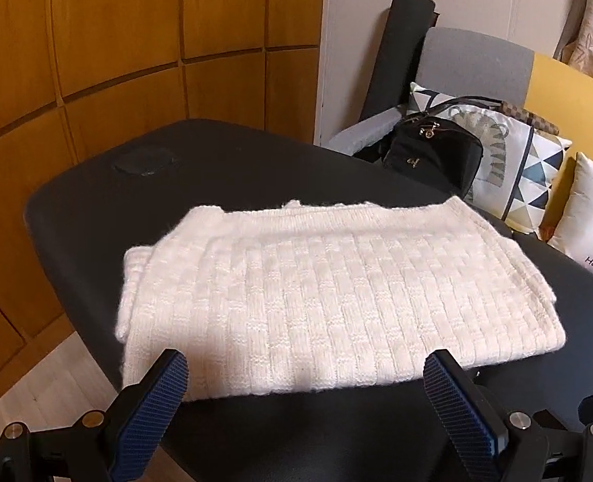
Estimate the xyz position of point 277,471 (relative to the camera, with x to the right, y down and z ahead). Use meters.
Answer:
(-0.016, 0.173, 0.195)

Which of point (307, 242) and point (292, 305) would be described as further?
point (307, 242)

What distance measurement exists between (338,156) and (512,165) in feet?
1.666

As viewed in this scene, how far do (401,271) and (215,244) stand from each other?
200 mm

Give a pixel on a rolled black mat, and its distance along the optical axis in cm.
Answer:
(402, 50), 93.3 cm

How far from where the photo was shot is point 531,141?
26.02 inches

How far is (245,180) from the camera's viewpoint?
540mm

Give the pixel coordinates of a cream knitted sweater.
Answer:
(309, 293)

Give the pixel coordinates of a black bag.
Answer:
[433,148]

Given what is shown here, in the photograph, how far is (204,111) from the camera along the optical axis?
0.944m

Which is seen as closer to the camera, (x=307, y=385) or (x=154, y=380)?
(x=154, y=380)

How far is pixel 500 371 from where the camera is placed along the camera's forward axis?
0.259 meters

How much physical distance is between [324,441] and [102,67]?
0.867m

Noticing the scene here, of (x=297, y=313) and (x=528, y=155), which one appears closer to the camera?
(x=297, y=313)

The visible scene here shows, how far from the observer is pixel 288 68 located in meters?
1.191

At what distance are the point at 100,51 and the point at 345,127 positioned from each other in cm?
113.3

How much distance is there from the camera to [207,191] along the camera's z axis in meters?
0.513

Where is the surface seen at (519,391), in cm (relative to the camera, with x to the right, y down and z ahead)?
(22.7, 14.7, 23.8)

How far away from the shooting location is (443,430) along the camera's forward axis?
0.218 metres

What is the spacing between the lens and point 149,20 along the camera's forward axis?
0.627 metres

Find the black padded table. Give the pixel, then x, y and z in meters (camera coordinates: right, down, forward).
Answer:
(309, 464), at (0.009, 0.169, 0.199)
